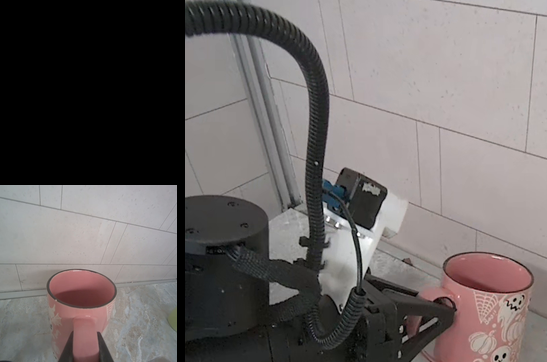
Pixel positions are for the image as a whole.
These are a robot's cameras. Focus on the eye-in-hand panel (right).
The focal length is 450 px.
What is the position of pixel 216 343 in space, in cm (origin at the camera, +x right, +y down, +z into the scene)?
(-8.4, 8.9, 27.3)

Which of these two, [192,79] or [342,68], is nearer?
[342,68]

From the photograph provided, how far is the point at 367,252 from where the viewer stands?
305 millimetres

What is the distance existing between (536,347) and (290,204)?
545mm

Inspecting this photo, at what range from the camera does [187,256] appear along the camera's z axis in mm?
245

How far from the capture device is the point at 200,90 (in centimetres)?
78.7

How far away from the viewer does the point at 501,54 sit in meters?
0.482

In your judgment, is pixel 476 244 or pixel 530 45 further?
pixel 476 244

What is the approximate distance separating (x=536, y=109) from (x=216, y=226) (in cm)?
34.9

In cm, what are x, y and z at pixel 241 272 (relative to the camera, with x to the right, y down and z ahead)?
(-6.3, 4.7, 25.2)

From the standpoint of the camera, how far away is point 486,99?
51.6 centimetres

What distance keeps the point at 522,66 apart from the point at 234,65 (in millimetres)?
502

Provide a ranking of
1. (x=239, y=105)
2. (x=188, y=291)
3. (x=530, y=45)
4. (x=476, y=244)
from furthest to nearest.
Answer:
1. (x=239, y=105)
2. (x=476, y=244)
3. (x=530, y=45)
4. (x=188, y=291)

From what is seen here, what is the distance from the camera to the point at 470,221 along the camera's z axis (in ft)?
1.969

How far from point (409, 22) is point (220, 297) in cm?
40.3

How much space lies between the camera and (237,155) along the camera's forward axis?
844mm

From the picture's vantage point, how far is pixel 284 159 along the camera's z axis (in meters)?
0.882
